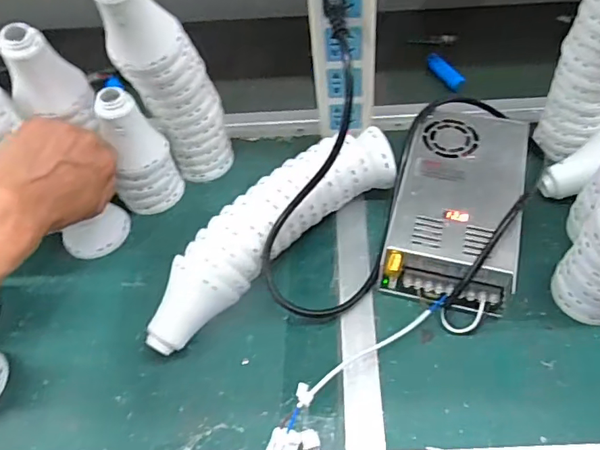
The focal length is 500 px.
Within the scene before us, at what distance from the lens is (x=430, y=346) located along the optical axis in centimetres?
42.5

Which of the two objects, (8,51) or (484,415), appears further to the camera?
(8,51)

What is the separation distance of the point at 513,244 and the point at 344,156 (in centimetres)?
17.5

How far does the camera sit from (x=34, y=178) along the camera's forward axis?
0.401 m

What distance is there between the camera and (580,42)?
44.2 centimetres

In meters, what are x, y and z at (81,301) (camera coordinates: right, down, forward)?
(-0.209, 0.074, 0.495)

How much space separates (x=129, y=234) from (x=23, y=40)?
0.196 metres

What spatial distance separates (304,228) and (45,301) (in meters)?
0.258

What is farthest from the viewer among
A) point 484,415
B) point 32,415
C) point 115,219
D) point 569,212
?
point 115,219

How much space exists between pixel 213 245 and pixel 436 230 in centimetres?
19.7

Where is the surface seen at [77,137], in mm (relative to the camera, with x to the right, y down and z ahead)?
(-183, -72, 432)

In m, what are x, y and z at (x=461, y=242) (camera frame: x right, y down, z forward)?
(0.143, 0.015, 0.431)

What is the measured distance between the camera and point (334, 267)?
1.592 ft

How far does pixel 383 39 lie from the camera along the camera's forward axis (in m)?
0.733

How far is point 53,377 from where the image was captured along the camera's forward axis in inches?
17.82

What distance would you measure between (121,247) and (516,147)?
41.5 centimetres

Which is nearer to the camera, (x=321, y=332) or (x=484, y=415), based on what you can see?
(x=484, y=415)

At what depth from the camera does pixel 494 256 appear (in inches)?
16.50

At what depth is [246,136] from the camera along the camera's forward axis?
59.6cm

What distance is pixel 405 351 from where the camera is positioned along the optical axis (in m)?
0.426

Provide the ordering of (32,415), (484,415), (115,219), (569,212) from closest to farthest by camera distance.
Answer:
(484,415)
(32,415)
(569,212)
(115,219)

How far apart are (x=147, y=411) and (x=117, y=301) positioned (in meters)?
0.118

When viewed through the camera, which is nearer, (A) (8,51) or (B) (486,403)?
(B) (486,403)
